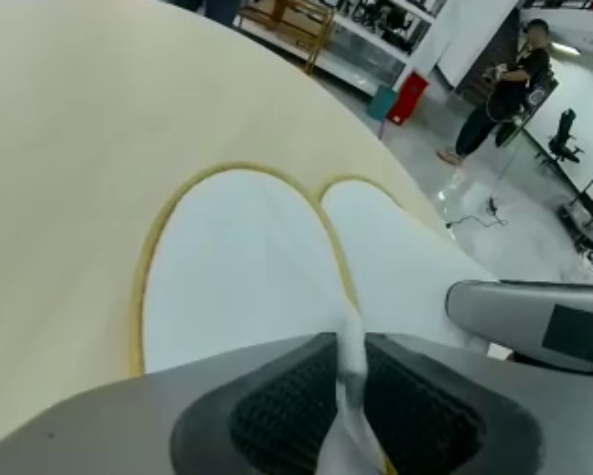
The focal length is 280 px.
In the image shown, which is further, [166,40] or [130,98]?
[166,40]

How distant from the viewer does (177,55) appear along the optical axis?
301 millimetres

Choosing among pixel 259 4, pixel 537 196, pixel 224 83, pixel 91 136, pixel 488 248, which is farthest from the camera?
pixel 537 196

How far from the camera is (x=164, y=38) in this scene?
0.319 metres

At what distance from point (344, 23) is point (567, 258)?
10.734 ft

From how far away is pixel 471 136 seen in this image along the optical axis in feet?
7.595

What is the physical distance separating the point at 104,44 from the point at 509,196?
10.758 feet

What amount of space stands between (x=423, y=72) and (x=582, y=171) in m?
3.775

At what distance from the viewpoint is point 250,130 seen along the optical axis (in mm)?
260

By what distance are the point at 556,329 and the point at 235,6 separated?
1.801m

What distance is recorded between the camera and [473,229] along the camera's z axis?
1765mm

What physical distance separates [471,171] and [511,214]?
582 millimetres

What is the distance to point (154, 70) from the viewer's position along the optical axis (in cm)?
26.7

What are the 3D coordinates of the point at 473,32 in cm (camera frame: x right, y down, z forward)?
(273.9, -325.2, 322.4)

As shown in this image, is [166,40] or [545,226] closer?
[166,40]

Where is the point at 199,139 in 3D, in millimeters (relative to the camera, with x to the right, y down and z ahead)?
(-84, -80, 232)

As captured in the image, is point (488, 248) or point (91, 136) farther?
point (488, 248)

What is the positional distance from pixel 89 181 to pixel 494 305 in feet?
0.799

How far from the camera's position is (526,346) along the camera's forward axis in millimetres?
102

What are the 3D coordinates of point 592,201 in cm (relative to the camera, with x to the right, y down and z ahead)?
(376.8, -32.7, 244.8)

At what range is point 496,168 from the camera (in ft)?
9.192

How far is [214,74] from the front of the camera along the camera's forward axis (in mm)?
303

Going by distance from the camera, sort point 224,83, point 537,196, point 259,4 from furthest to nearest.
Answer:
point 537,196, point 259,4, point 224,83
